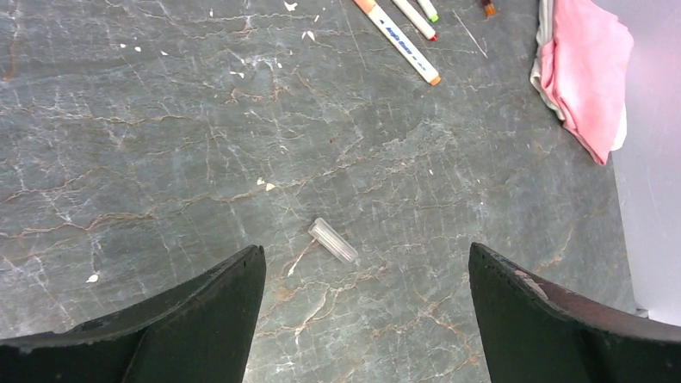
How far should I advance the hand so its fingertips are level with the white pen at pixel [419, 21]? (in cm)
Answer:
approx. 29.0 centimetres
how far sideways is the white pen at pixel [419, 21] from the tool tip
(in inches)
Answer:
2.0 inches to the right
